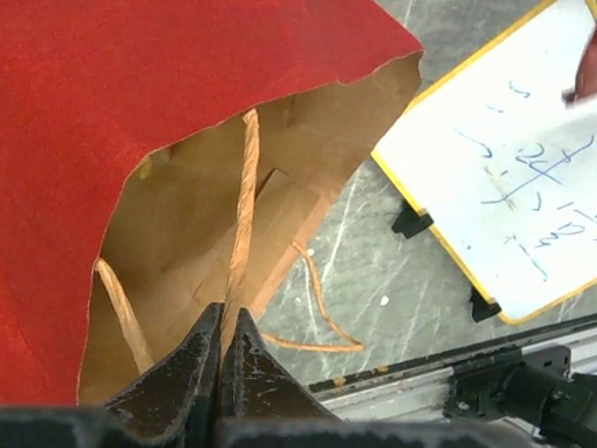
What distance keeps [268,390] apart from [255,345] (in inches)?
0.93

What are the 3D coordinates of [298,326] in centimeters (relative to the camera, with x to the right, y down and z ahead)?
(-0.1, 9.9, 51.8)

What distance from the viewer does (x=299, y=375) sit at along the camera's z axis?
52.7 centimetres

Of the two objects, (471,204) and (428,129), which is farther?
(471,204)

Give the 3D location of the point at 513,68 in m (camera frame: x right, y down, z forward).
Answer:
(0.182, -0.132, 0.478)

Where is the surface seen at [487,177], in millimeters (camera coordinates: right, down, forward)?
(178, -43, 528)

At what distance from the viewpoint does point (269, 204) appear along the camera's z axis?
0.38 metres

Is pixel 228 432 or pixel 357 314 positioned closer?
pixel 228 432

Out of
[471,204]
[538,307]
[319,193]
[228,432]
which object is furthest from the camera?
[538,307]

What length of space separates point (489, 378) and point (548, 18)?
39.1 cm

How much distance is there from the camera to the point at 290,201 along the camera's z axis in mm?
377

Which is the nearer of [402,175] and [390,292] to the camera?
[402,175]

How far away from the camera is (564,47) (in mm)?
473

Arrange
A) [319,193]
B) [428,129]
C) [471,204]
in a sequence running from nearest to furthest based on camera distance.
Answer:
[319,193] < [428,129] < [471,204]

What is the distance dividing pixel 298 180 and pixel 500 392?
42.9 cm

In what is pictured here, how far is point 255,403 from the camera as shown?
0.08 metres

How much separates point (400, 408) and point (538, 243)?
0.23 meters

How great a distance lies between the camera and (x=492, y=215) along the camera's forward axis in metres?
0.55

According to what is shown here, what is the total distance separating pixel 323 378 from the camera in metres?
0.54

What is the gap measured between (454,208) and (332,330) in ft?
0.56

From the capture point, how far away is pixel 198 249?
1.329 feet

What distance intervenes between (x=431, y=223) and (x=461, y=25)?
0.698 feet

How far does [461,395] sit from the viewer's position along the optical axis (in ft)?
2.05
